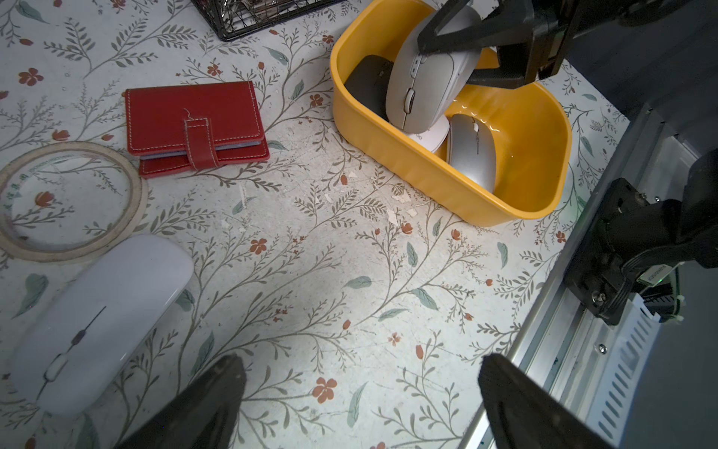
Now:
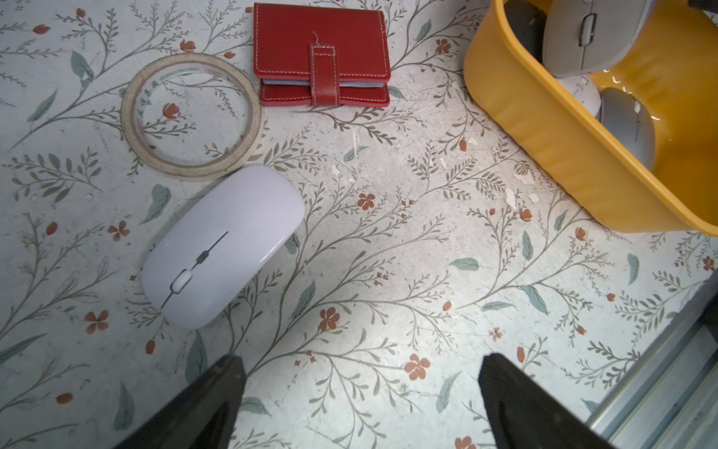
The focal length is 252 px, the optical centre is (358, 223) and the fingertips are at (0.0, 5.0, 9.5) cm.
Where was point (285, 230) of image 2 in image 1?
[172, 291]
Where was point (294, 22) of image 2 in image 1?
[165, 102]
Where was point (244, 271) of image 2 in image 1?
[128, 340]
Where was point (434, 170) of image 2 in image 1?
[320, 206]
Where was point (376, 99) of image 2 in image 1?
[256, 155]
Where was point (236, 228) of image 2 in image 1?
[115, 300]
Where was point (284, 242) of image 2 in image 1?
[173, 302]
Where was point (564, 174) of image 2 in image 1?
[427, 190]
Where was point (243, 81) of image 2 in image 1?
[120, 159]
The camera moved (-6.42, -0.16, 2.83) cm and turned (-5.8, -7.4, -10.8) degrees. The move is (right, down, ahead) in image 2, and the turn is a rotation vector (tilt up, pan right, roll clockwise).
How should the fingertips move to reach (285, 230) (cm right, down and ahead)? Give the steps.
Same point in image 1: (172, 291)
Lens distortion: small
With the camera's turn undone = (172, 291) rotated by (5.8, 7.4, 10.8) degrees = (214, 231)
Shift in x = 214 - 285 = -71 px
Pixels from centre = 214 - 358 = -144 px
Depth = (focal length * move right - pixels from centre * move ahead) / shift = (252 * (-6.42) - (-144) * 2.83) / (-71) = (-1617.84 - (-407.52)) / (-71) = -1210.32 / (-71) = 17.0 cm
Right of the camera = (x - centre x) * depth / focal length = (285 - 358) * 17.0 / 252 = -4.9 cm
Down from the camera = (y - centre y) * depth / focal length = (230 - 223) * 17.0 / 252 = 0.5 cm
Offset = (right, down, depth) - fingertips = (-4.9, 0.5, 17.0) - (0.0, 5.0, 9.5) = (-4.9, -4.5, 7.5) cm
Between the fingers? no
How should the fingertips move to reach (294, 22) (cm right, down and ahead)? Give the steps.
Same point in image 1: (165, 102)
Lens distortion: small
With the camera's turn undone = (165, 102) rotated by (5.8, 7.4, 10.8) degrees = (229, 49)
Shift in x = 229 - 294 = -65 px
Pixels from centre = 229 - 358 = -129 px
Depth = (focal length * move right - pixels from centre * move ahead) / shift = (252 * (-6.42) - (-129) * 2.83) / (-65) = (-1617.84 - (-365.07)) / (-65) = -1252.77 / (-65) = 19.3 cm
Right of the camera ≈ -5.0 cm
Down from the camera ≈ -14.4 cm
Offset = (right, down, depth) - fingertips = (-5.0, -14.4, 19.3) - (0.0, 5.0, 9.5) = (-5.0, -19.4, 9.8) cm
Between the fingers? no
